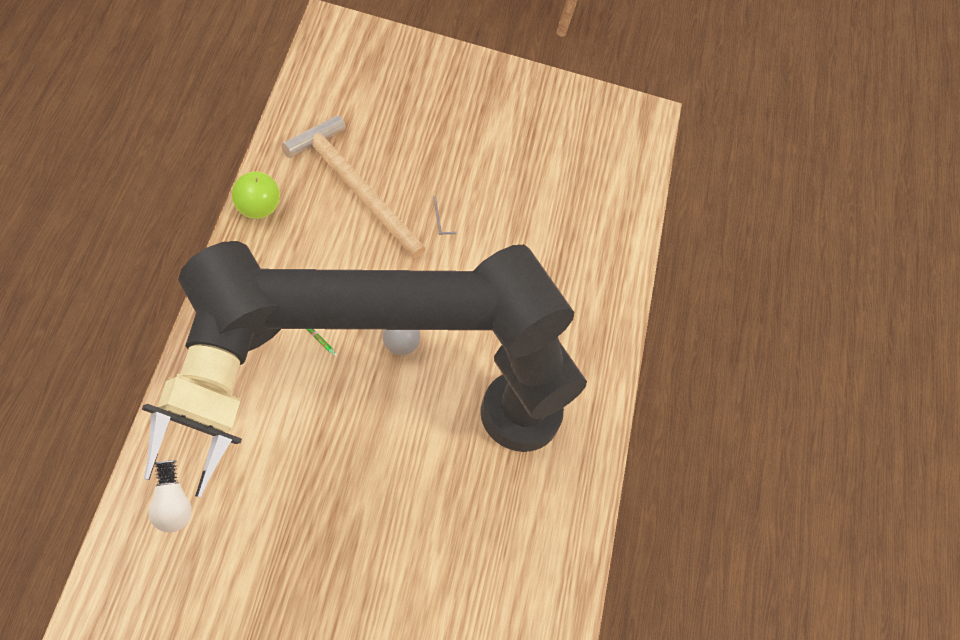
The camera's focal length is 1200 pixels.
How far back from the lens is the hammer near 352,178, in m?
Its depth is about 1.9 metres.

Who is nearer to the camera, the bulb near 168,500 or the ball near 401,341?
The bulb, it seems.

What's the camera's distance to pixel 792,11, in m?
3.5 metres from the camera.

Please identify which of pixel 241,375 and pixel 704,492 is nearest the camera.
Pixel 241,375, by the look of it.

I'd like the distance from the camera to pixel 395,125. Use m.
Its depth is about 2.0 metres.

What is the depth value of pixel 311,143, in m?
The camera is 1.9 metres from pixel 311,143.

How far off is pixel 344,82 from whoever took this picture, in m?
It's 2.1 metres away.

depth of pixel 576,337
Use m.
1.9 metres, roughly.

